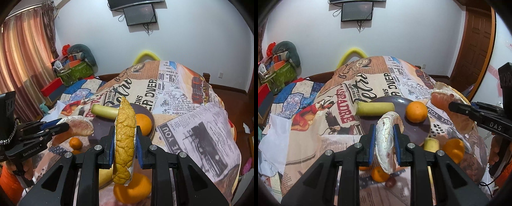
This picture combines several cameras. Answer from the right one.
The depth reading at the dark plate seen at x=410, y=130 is 24.8 centimeters.
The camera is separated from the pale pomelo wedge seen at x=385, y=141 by 9.6 centimeters.
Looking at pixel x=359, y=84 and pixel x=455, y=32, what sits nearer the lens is pixel x=359, y=84.
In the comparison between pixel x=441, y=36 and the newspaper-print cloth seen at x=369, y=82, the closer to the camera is the newspaper-print cloth seen at x=369, y=82.
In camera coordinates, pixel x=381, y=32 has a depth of 110.9 centimeters.
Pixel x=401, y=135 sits 9.3 centimeters from the camera.
